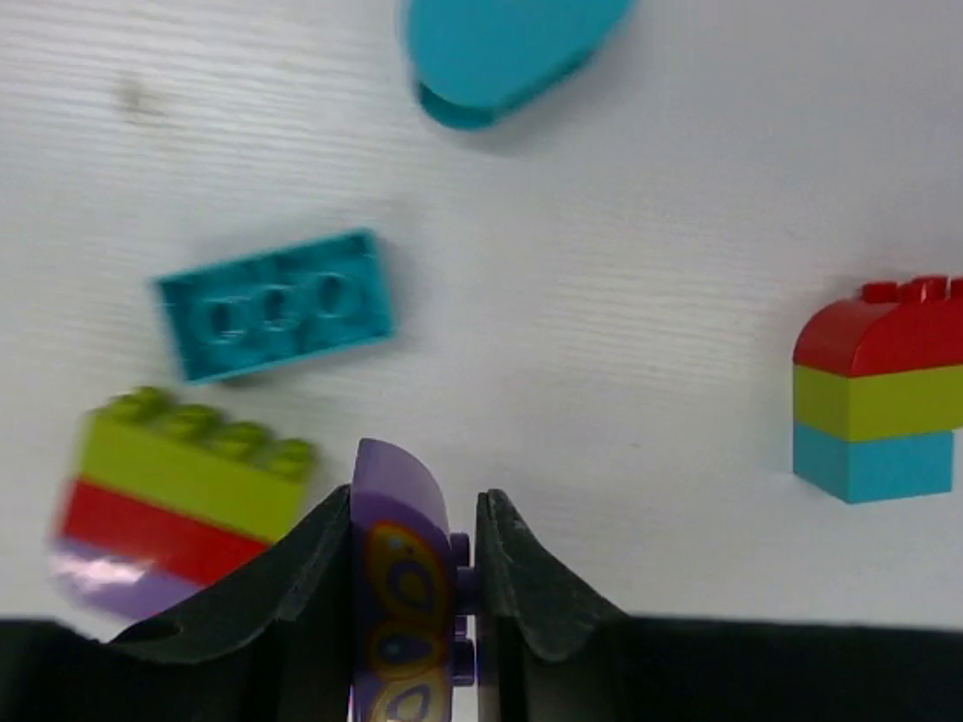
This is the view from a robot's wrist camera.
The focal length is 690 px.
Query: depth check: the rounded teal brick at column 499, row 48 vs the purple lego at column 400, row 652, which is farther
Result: rounded teal brick
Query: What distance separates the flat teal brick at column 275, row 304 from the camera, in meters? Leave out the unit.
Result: 0.192
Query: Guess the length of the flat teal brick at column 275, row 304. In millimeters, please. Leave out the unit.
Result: 63
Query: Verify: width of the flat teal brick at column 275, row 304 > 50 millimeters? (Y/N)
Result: N.
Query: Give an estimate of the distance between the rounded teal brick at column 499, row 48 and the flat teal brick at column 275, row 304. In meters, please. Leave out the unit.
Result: 0.088
